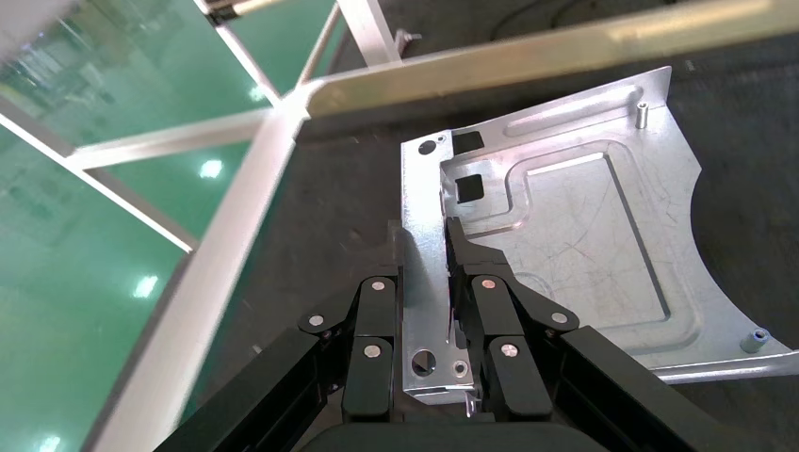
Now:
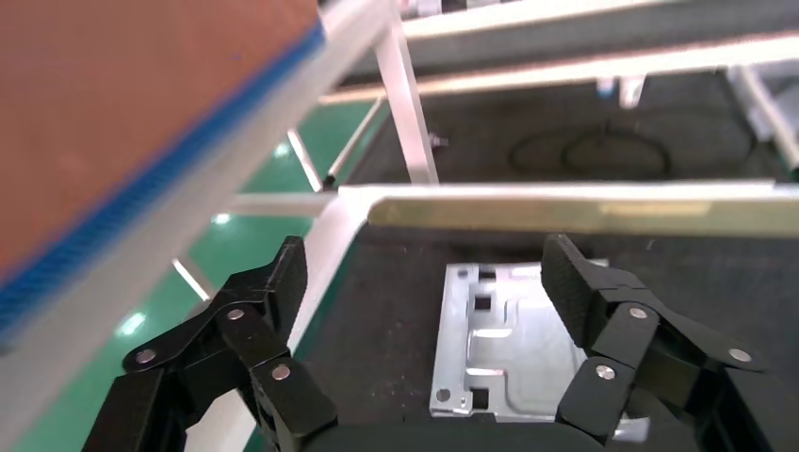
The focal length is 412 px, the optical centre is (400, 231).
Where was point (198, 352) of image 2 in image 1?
on the gripper
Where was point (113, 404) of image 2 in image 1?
on the gripper
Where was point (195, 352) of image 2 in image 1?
on the gripper
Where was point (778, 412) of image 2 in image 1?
on the gripper
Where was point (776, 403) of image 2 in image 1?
on the gripper
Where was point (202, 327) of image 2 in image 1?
on the gripper
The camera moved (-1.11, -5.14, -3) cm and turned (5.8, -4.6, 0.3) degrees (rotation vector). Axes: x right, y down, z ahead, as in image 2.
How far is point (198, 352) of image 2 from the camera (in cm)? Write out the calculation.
Same point in image 1: it moves with the camera, so can't triangulate
Estimated depth ≈ 10.3 cm
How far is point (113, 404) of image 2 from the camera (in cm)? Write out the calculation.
Same point in image 1: it moves with the camera, so can't triangulate
Estimated depth ≈ 8.1 cm
